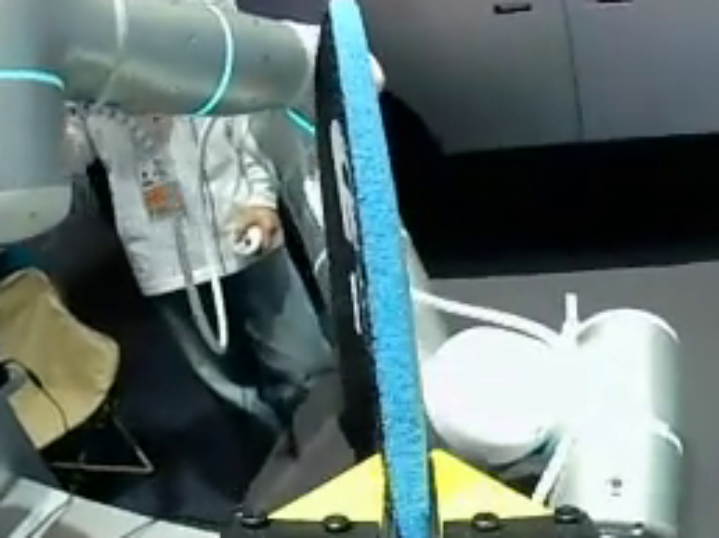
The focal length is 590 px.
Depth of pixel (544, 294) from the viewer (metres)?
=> 0.852 metres
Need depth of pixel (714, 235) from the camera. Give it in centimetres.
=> 230.0 centimetres
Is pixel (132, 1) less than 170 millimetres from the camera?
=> No
